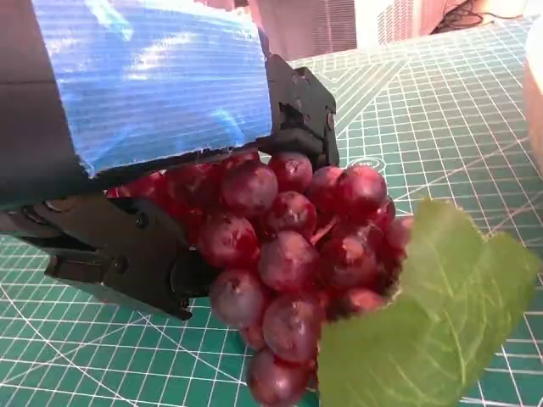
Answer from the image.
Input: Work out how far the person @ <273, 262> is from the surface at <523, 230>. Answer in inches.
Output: I can't tell, because I don't see any person.
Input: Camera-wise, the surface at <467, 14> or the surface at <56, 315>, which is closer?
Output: Checking the surface at <467, 14> against the surface at <56, 315>, the one with less depth is the surface at <56, 315>.
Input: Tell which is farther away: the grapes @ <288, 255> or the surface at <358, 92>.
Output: Of the grapes @ <288, 255> and the surface at <358, 92>, the more remote from the camera is the surface at <358, 92>.
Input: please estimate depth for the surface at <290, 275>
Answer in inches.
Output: From where the picture was taken, the surface at <290, 275> is about 3.7 inches away.
